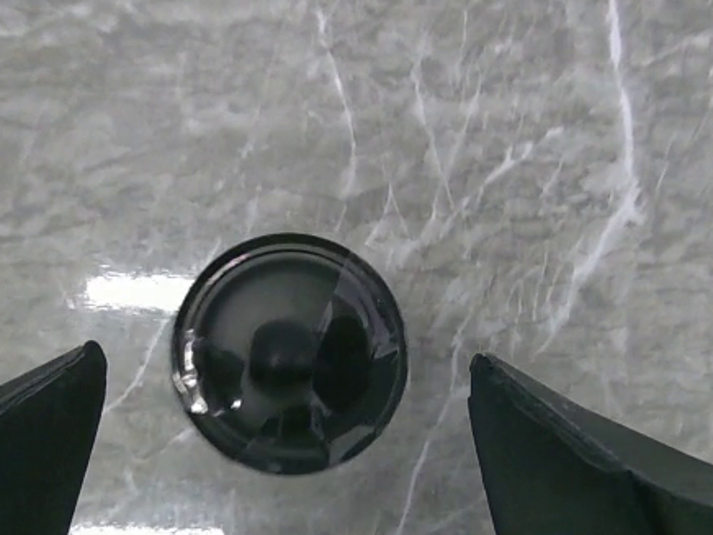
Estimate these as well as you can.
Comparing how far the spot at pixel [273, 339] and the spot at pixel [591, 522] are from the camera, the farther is the spot at pixel [273, 339].
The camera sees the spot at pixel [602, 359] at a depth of 28cm.
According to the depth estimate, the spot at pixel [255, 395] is 16cm from the camera.
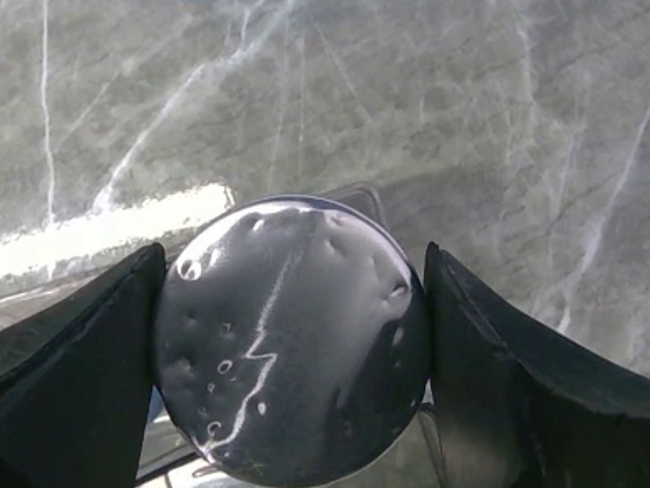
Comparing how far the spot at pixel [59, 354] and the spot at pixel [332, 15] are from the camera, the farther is the spot at pixel [332, 15].
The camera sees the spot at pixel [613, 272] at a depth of 29cm.
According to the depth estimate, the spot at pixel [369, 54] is 29cm from the camera.
